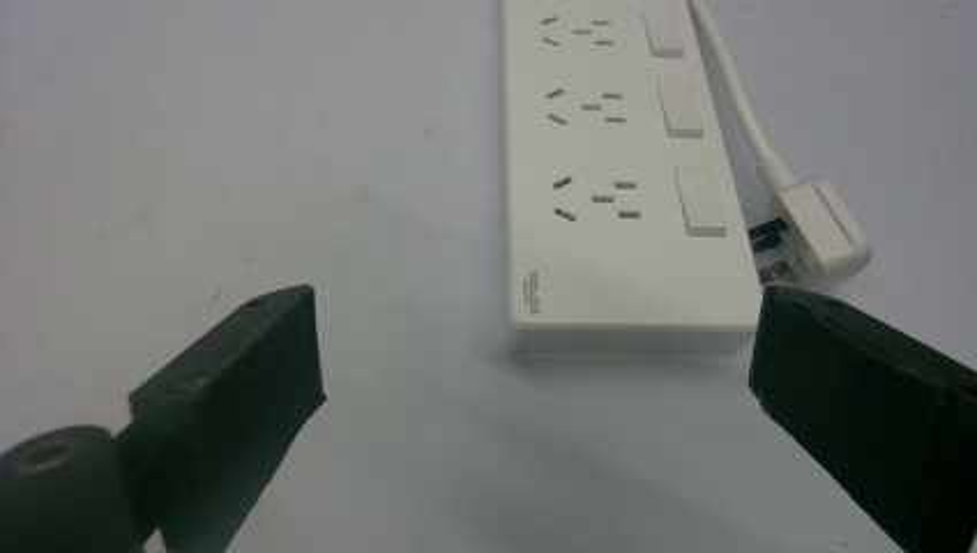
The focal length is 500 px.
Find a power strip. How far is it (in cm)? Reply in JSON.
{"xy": [632, 270], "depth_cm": 17.0}
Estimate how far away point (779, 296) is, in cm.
8.8
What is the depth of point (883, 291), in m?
0.20
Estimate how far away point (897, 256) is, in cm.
20.5
